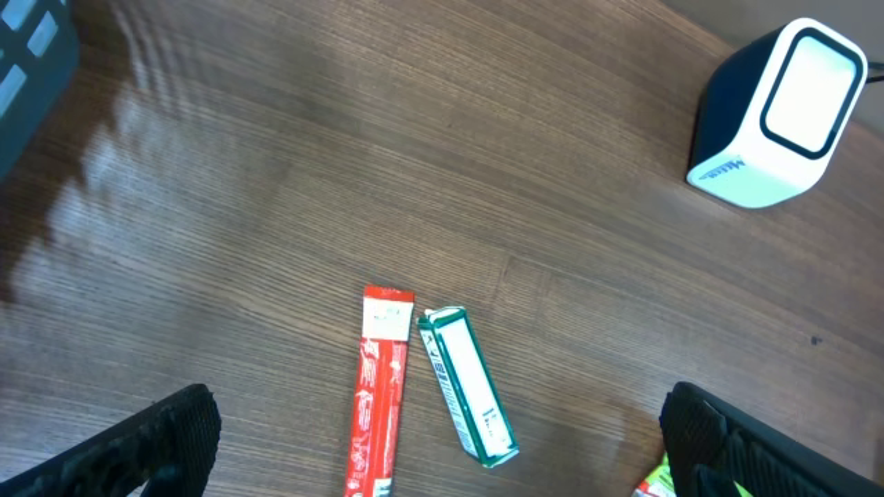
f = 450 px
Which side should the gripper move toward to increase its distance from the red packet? right
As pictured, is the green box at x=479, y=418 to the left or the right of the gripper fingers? right
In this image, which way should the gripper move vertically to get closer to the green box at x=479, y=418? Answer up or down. down
